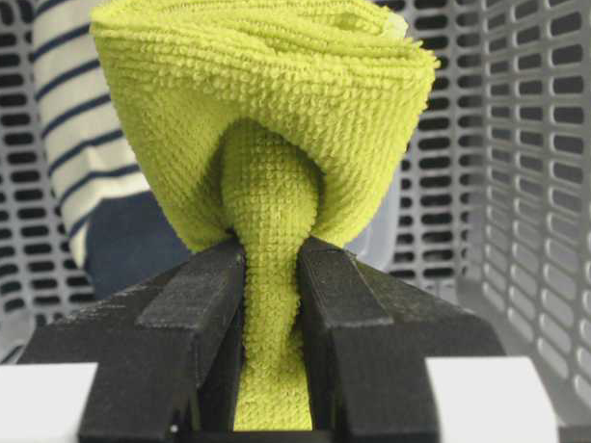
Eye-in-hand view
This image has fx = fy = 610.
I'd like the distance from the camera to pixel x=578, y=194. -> Looks like 13.0 in.
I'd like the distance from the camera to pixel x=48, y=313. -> Looks like 20.1 in.
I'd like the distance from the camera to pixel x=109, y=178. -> Looks like 12.9 in.
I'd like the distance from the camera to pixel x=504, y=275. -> Looks like 17.4 in.
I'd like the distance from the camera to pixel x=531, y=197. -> Looks like 15.6 in.
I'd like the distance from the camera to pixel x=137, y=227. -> Looks like 15.0 in.
